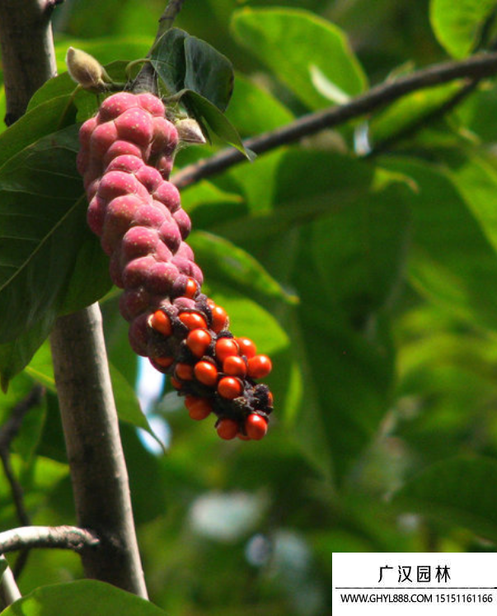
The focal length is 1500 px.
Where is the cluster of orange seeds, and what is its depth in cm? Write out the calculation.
Location: (213, 368)
Opposite edges: (167, 307), (263, 436)
Span in the image = √((263 - 167)² + (436 - 307)²) = 161 px
Actual span ≈ 5.2 cm
Distance = focal length × actual span / span in the image = 1500 × 5.2 / 161 = 48.4 cm
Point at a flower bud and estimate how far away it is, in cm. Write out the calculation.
Location: (86, 70)
Opposite edges: (67, 52), (104, 88)
Span in the image = √((104 - 67)² + (88 - 52)²) = 52 px
Actual span ≈ 1.9 cm
Distance = focal length × actual span / span in the image = 1500 × 1.9 / 52 = 54.8 cm
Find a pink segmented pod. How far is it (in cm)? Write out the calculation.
Location: (166, 268)
Opposite edges: (101, 105), (235, 436)
Span in the image = √((235 - 101)² + (436 - 105)²) = 357 px
Actual span ≈ 11.8 cm
Distance = focal length × actual span / span in the image = 1500 × 11.8 / 357 = 49.6 cm
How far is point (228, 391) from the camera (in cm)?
47.8
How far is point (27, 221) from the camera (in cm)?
55.8
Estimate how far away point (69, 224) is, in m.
0.56
